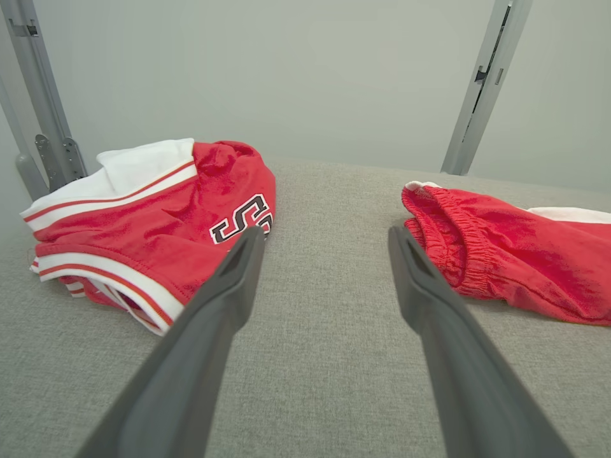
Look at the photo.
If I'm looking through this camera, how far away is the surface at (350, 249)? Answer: 292 millimetres
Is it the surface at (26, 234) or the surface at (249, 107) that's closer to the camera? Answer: the surface at (26, 234)
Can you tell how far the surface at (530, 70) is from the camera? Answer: 659 millimetres
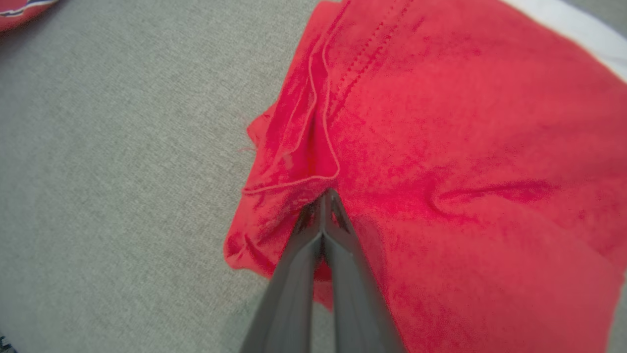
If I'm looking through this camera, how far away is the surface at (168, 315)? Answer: 128 millimetres
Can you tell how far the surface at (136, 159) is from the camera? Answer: 146 millimetres
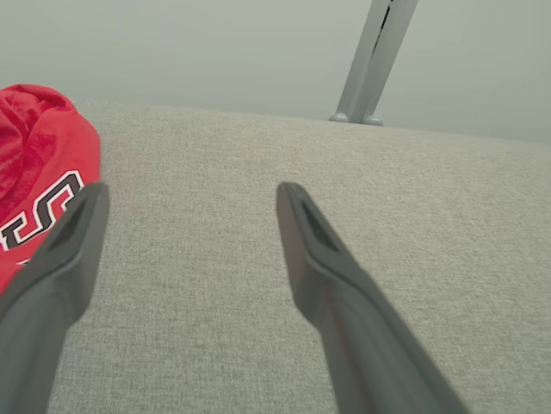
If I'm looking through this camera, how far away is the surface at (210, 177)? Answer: 335 millimetres
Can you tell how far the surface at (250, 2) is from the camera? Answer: 678 millimetres
